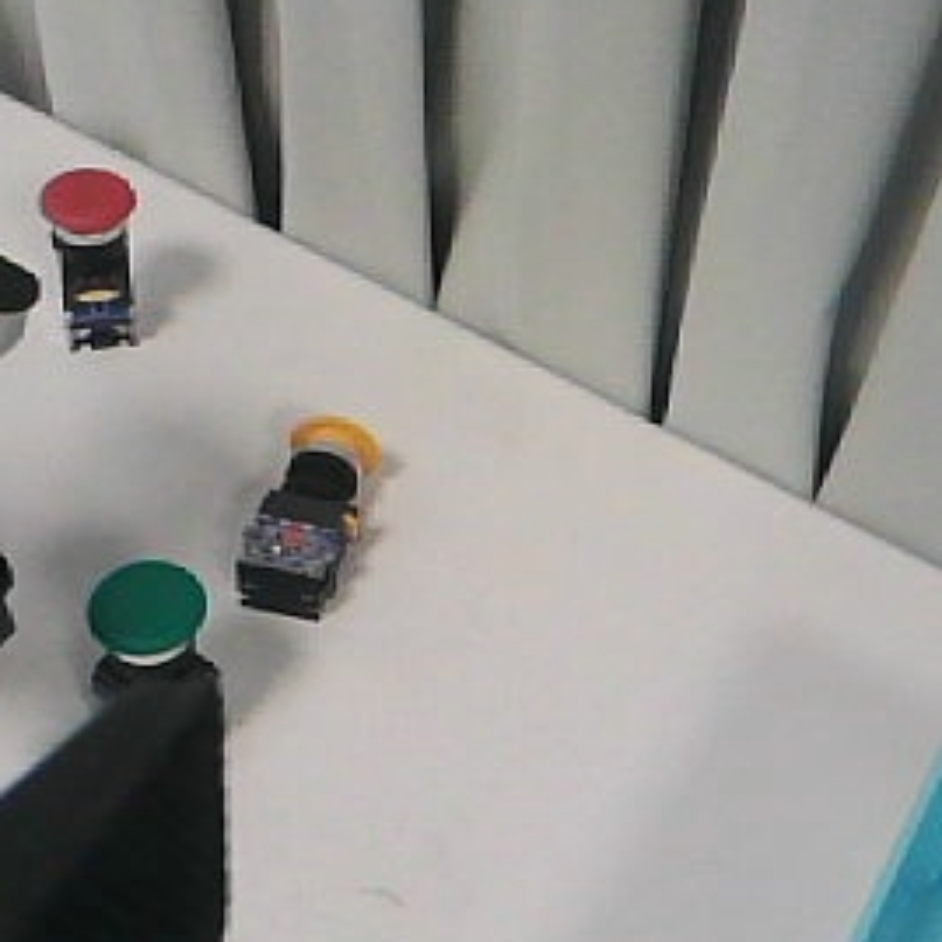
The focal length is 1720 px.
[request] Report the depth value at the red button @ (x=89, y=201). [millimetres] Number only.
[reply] 722
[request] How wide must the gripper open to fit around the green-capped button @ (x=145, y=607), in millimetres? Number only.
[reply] 38
